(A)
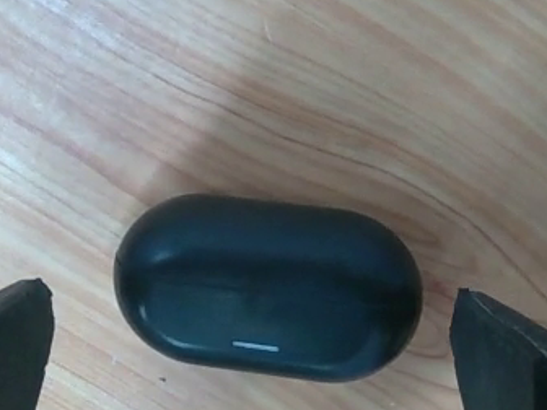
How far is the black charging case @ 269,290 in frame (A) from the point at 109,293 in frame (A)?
5.0 cm
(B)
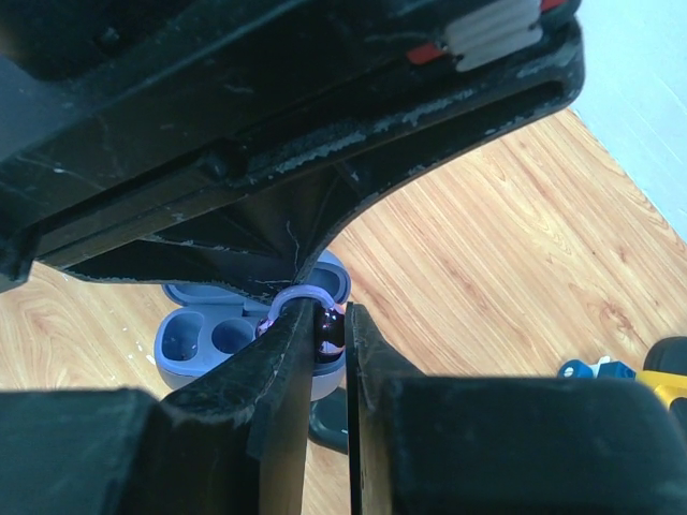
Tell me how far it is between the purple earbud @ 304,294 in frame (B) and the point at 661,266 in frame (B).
47.5 cm
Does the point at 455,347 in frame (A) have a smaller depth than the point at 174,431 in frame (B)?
nope
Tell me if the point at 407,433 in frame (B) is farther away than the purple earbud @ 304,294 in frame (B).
nope
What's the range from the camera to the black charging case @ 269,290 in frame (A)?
14.7 cm
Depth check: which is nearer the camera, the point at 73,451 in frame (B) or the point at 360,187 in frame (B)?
the point at 73,451 in frame (B)
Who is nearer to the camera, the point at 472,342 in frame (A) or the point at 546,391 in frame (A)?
the point at 546,391 in frame (A)
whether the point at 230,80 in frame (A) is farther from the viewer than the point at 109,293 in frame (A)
nope
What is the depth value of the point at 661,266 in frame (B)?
47.0 cm
